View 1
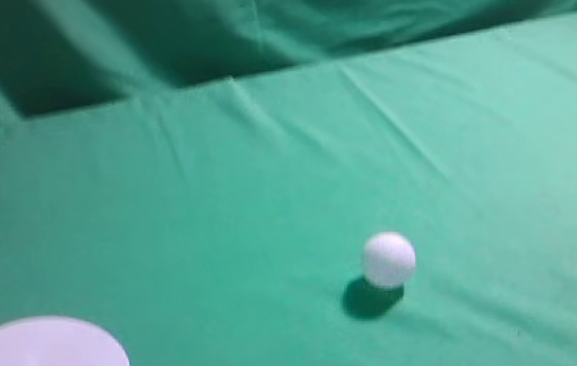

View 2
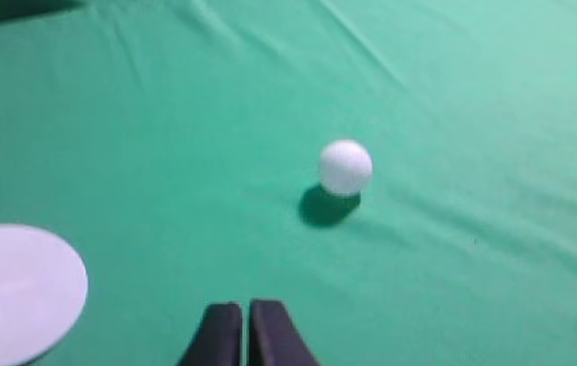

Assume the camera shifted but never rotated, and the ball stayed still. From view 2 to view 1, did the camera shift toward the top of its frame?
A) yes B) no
A) yes
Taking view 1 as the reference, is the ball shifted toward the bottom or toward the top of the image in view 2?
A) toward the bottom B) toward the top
B) toward the top
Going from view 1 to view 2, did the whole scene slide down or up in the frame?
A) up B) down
A) up
